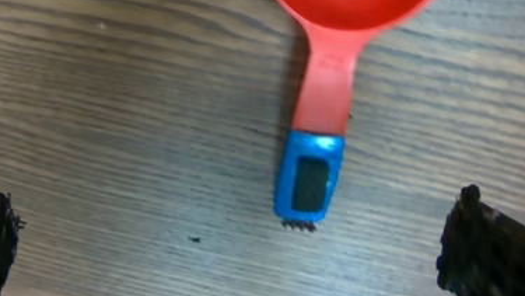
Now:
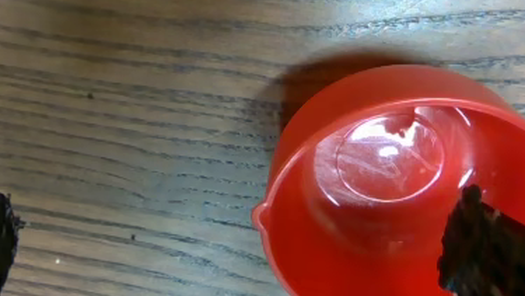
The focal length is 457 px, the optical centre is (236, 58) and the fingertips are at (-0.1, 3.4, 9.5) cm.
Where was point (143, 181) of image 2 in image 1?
out of view
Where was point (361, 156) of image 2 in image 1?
out of view
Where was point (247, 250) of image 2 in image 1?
[245, 13]
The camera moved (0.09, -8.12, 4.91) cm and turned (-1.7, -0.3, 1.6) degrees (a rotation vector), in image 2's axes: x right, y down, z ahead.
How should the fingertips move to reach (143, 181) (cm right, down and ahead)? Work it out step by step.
Match in image 1: out of view, so can't triangulate
Estimated depth: about 13.3 cm
Right of the camera = (x - centre x) * depth / focal length = (143 - 236) * 13.3 / 457 = -2.7 cm
Down from the camera = (y - centre y) * depth / focal length = (181 - 58) * 13.3 / 457 = 3.6 cm
From the fingertips = (right, down, depth) - fingertips = (-2.7, 3.6, 13.3) - (-0.1, 3.4, 9.5) = (-2.6, 0.2, 3.8) cm
Between the fingers? no
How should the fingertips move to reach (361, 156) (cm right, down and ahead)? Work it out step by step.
Match in image 1: out of view, so can't triangulate
Estimated depth: about 12.1 cm
Right of the camera = (x - centre x) * depth / focal length = (361 - 236) * 12.1 / 457 = 3.3 cm
Down from the camera = (y - centre y) * depth / focal length = (156 - 58) * 12.1 / 457 = 2.6 cm
From the fingertips = (right, down, depth) - fingertips = (3.3, 2.6, 12.1) - (-0.1, 3.4, 9.5) = (3.4, -0.8, 2.6) cm
Between the fingers? no
